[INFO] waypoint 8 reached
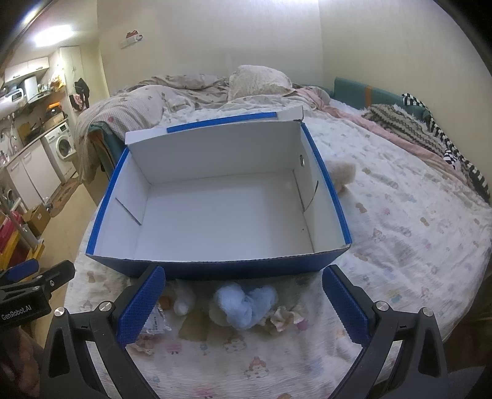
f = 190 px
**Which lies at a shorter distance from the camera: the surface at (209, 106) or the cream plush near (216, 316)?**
The cream plush near (216, 316).

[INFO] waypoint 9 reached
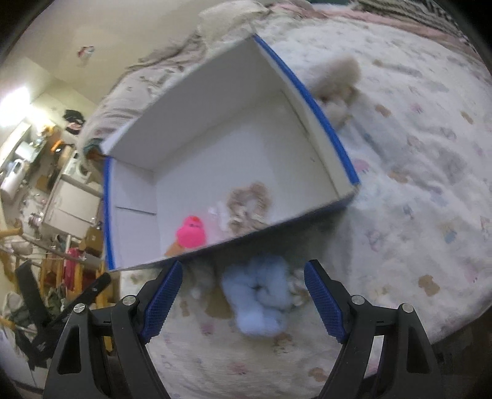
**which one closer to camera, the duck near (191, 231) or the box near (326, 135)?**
The box.

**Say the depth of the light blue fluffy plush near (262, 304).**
0.162 m.

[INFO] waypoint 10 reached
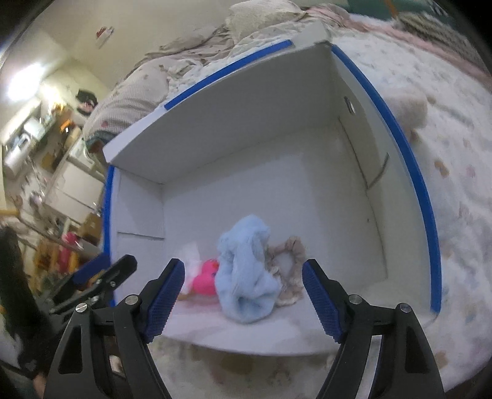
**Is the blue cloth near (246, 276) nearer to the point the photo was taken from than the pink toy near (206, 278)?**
Yes.

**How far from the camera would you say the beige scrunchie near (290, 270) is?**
0.205 m.

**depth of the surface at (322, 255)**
0.196 m.

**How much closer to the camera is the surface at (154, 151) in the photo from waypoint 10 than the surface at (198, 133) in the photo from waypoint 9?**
0.084 m.

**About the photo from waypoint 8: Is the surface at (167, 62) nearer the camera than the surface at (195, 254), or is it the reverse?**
The surface at (195, 254).

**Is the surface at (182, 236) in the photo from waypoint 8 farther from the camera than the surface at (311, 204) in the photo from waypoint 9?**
Yes.

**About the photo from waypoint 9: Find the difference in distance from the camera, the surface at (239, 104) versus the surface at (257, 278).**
0.117 m.

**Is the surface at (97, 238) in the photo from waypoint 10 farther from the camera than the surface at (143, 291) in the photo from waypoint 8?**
Yes.

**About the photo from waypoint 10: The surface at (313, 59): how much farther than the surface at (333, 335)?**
0.065 m.

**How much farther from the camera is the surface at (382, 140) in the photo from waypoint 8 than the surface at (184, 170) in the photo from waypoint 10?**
0.304 m.

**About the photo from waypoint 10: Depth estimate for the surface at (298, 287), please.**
0.186 m.

